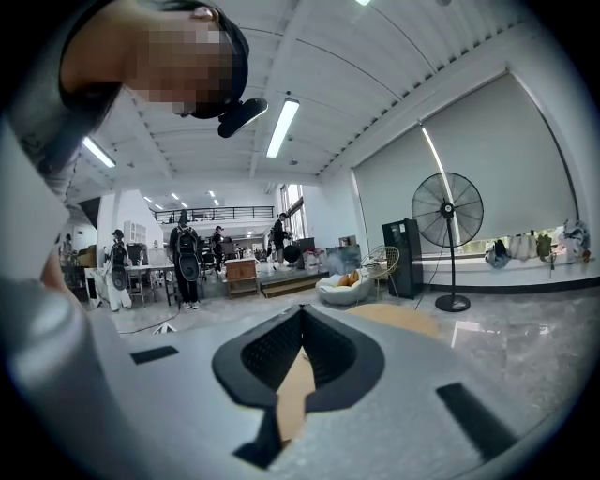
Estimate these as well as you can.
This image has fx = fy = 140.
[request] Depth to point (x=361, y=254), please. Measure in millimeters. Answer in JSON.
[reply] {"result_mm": 2827}
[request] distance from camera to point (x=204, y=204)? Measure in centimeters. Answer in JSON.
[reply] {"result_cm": 532.2}
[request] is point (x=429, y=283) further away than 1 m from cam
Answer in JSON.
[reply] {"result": true}
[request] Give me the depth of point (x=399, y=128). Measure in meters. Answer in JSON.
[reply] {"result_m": 1.759}
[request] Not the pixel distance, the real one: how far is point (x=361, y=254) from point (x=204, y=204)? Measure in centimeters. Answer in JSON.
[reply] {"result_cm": 624.5}
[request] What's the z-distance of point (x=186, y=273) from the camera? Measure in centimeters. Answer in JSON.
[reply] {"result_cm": 187.5}
